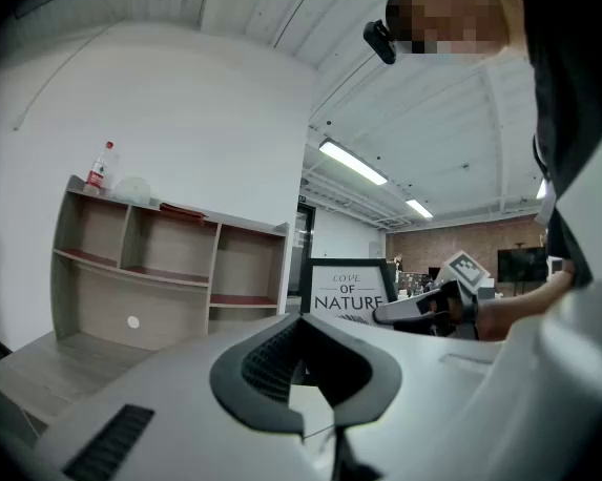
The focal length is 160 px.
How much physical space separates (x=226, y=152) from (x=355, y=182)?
109.40 inches

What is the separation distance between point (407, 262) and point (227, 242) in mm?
5181

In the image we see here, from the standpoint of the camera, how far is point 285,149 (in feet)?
2.671

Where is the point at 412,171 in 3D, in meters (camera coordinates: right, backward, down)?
(1.978, -2.348, -1.201)

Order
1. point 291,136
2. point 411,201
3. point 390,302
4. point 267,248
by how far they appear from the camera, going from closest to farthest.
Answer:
1. point 390,302
2. point 267,248
3. point 291,136
4. point 411,201

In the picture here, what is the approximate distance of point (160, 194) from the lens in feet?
1.605

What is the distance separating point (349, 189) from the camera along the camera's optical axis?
324.7cm

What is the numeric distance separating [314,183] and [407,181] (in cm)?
184.1

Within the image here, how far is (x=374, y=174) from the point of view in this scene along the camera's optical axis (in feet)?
6.780

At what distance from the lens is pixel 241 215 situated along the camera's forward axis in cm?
66.8

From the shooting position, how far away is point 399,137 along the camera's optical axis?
1683 millimetres

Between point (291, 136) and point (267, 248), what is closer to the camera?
point (267, 248)

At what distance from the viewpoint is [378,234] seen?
4.785 meters

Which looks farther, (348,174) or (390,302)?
(348,174)

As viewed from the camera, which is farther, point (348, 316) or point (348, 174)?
point (348, 174)

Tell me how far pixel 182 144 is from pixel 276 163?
1.543ft

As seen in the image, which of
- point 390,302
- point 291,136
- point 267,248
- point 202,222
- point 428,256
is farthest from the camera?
point 428,256

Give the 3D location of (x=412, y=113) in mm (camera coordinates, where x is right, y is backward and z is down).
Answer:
(1275, -1282, -1418)

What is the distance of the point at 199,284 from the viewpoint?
455mm

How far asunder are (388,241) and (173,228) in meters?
5.440

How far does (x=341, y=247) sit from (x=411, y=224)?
2411 mm

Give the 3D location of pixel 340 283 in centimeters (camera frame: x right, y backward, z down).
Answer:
(6.6, -25.4, 7.0)

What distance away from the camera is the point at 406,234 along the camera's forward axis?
179.52 inches
